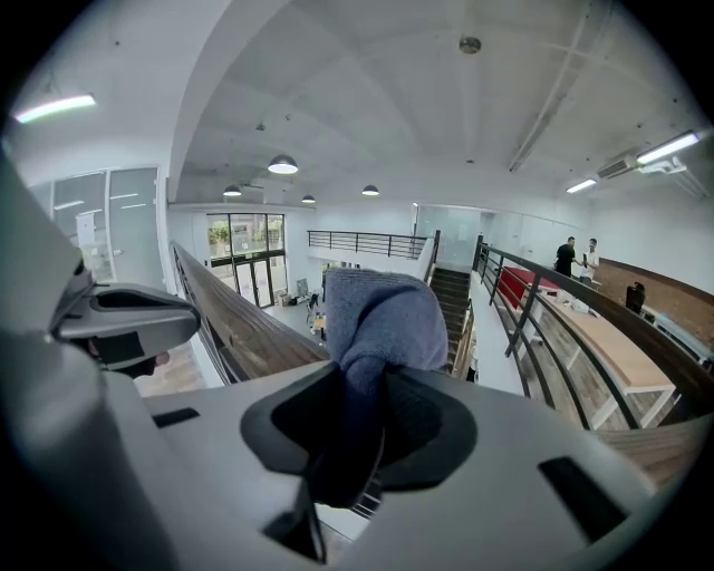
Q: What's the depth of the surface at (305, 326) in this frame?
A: roughly 6.86 m
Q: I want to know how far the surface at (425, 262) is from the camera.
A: roughly 4.63 m
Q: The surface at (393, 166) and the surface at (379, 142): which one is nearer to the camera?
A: the surface at (379, 142)
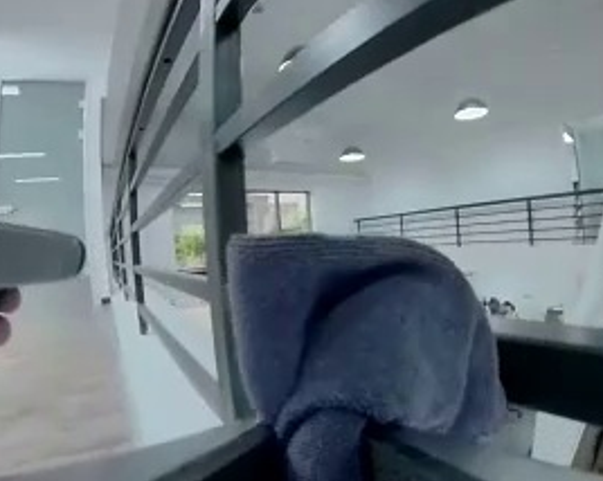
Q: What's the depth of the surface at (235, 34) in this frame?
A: roughly 0.42 m
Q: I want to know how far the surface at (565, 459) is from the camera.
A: roughly 1.96 m
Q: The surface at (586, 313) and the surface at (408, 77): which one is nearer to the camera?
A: the surface at (586, 313)
